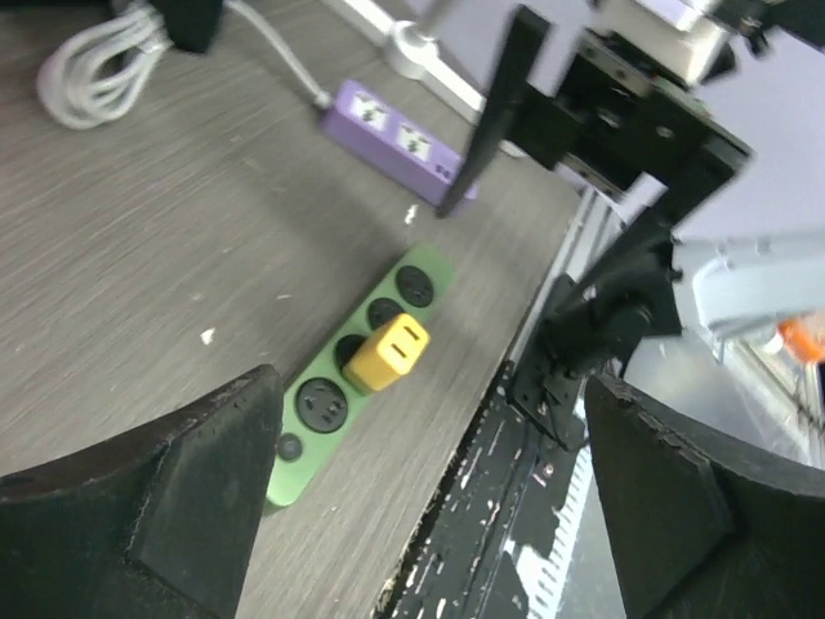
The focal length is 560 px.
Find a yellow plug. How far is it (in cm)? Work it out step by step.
Position in the image: (389, 353)
Edge pixels: (356, 387), (419, 324)
Span in the image = sqrt((419 - 356)**2 + (387 - 324)**2) = 89 px
Actual span ~ 5.7 cm
Distance from the camera = focal length * actual span / span in the image = 560 * 5.7 / 89 = 35.9 cm
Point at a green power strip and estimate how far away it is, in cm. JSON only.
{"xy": [325, 402], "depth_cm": 34.9}
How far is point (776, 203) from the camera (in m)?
0.691
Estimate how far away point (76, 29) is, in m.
0.388
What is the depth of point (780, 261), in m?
0.409
